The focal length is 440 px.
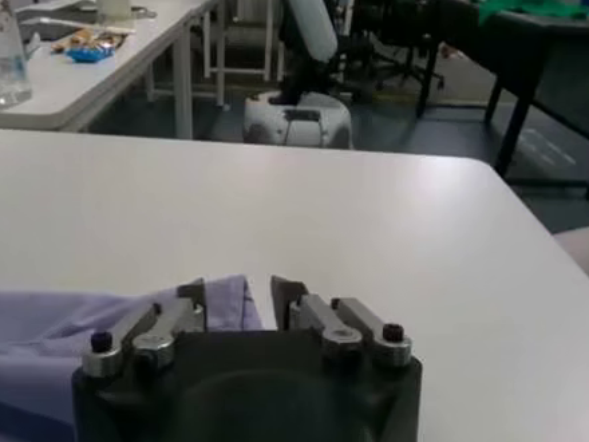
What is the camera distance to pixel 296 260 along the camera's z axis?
36.8cm

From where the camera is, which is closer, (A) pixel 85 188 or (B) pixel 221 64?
(A) pixel 85 188

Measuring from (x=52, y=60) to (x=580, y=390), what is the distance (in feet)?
3.179

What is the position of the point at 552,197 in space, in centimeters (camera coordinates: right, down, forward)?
(128.0, -11.8, 233.5)

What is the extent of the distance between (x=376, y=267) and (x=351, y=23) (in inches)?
143.86

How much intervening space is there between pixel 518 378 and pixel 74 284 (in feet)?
1.024

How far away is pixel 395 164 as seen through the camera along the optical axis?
541 millimetres

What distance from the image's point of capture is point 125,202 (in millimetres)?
415

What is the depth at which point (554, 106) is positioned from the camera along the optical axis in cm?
238.4

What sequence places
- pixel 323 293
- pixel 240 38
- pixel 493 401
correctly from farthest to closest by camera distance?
pixel 240 38 → pixel 323 293 → pixel 493 401

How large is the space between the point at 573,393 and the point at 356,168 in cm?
30.8

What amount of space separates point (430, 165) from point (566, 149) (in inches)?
111.73

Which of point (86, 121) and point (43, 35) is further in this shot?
point (43, 35)

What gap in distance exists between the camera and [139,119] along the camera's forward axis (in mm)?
2704

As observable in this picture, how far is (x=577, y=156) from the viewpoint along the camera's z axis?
2833 mm

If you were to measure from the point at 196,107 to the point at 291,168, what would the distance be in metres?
2.663

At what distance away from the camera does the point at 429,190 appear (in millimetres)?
495

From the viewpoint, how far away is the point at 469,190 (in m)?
0.503

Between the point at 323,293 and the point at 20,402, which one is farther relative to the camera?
the point at 323,293

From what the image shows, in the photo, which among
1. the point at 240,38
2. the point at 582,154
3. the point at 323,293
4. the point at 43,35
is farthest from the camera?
the point at 240,38

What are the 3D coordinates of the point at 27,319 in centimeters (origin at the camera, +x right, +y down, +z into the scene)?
(-18.0, 6.6, 27.7)

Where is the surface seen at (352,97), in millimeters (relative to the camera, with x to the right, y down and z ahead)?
(446, -980, 3532)

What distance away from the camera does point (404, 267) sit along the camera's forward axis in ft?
1.239
